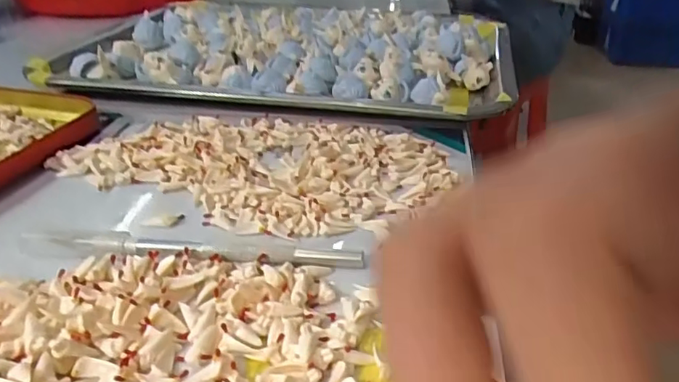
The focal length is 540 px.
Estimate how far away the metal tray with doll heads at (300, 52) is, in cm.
45.7
